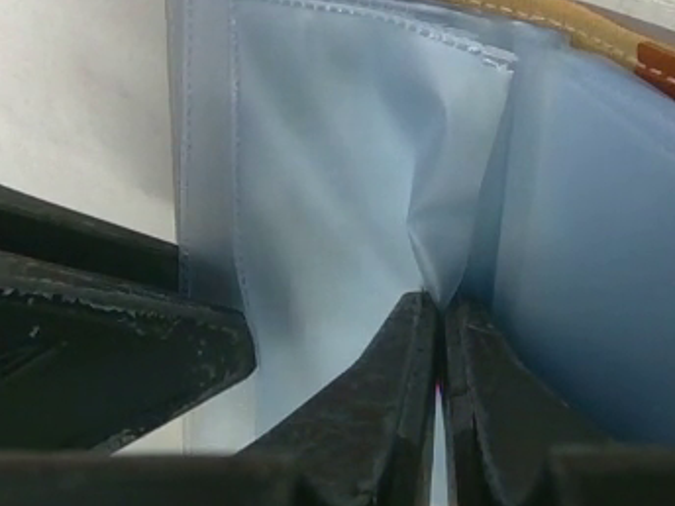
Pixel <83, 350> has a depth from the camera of 13.8 cm.
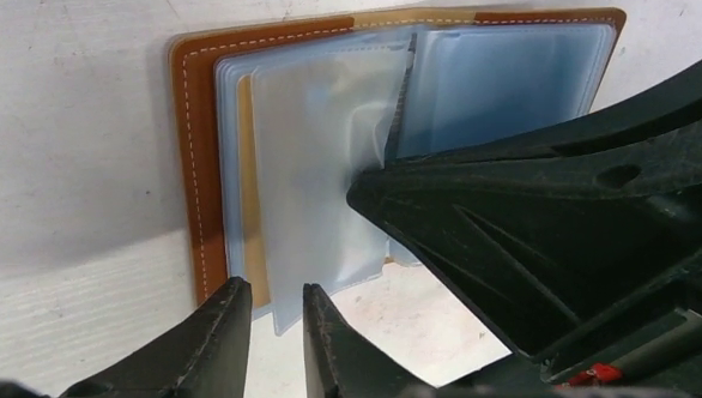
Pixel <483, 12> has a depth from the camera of 19.0 cm.
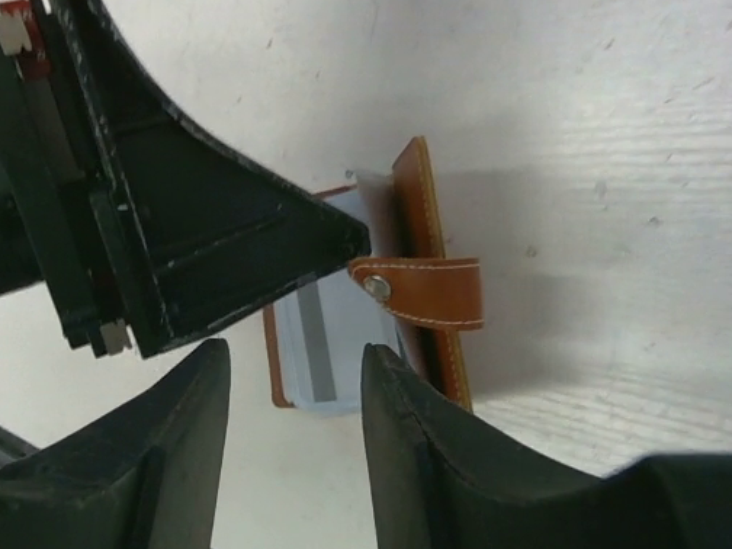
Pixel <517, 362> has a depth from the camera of 25.4 cm.
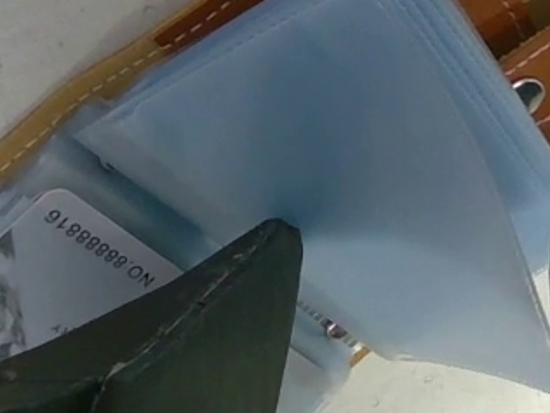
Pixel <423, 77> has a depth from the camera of 12.4 cm.
